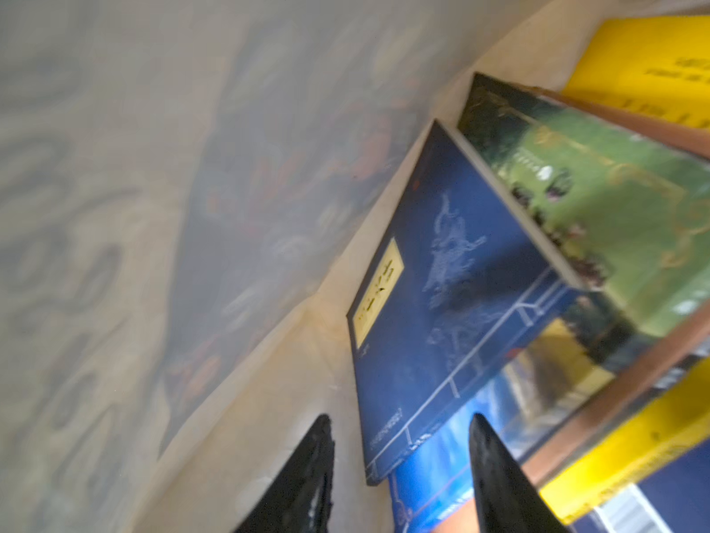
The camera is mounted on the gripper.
In this picture, how far from the camera is the point at (x=693, y=272)?
A) 2.7 in
B) 1.6 in
A
By what amount is the point at (x=362, y=421) deeper than the point at (x=417, y=282)?
A) 1.5 in
B) 5.5 in
C) 10.4 in
D) 2.9 in
A
How far apart, point to point, are the point at (x=362, y=421) and the point at (x=705, y=427)?
A) 1.3 in
B) 3.9 in
C) 6.9 in
D) 2.2 in
C
distance camera the point at (x=634, y=357)
A) 1.5 in
B) 3.1 in
C) 0.7 in
D) 0.3 in
B
